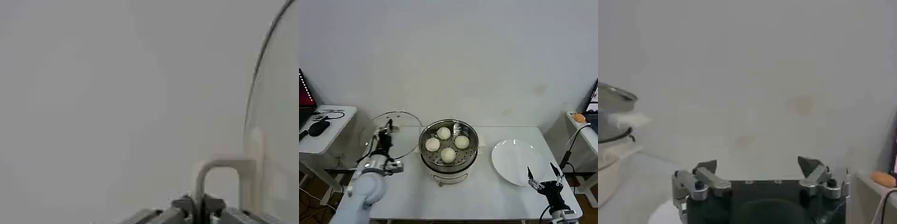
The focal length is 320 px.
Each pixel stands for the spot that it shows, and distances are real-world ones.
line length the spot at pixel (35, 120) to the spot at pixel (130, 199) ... 20.4 cm
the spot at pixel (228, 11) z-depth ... 47.5 cm
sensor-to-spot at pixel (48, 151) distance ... 55.3 cm
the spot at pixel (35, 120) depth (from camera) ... 54.3 cm
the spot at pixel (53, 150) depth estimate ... 55.1 cm
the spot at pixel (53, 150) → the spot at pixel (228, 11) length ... 36.0 cm
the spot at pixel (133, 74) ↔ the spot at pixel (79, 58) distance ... 8.8 cm
